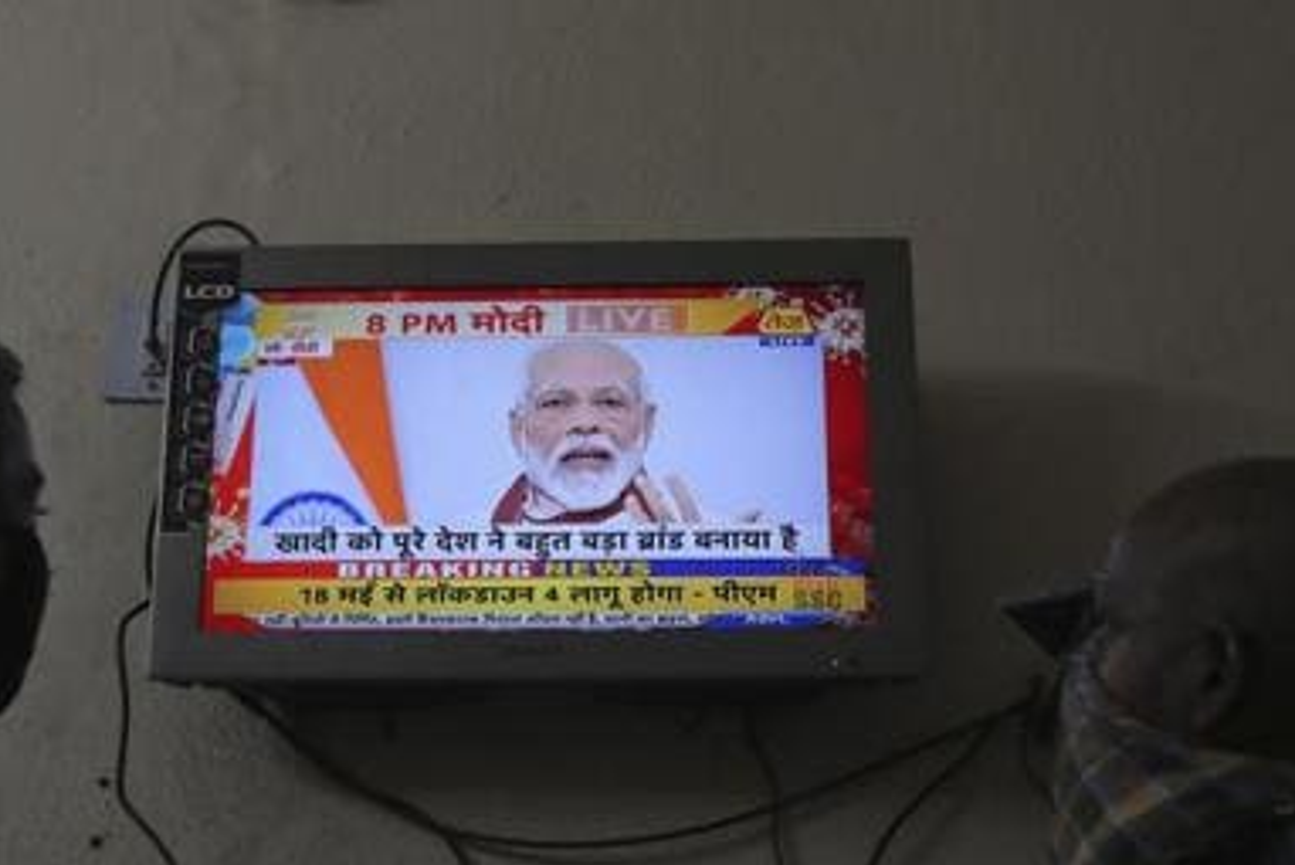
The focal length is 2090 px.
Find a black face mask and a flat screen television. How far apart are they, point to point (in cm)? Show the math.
Black face mask: at (11, 622), depth ≈ 127.1 cm
Flat screen television: at (537, 466), depth ≈ 166.4 cm
Gap in the image plane ≈ 34.0 cm
Depth gap = 166.4 - 127.1 = 39.3 cm
Total distance = sqrt(gap in the image plane^2 + depth gap^2) = sqrt(34.0^2 + 39.3^2) = 52.0 cm
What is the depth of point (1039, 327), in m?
1.77
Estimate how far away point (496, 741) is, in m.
1.72
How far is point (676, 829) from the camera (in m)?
1.70
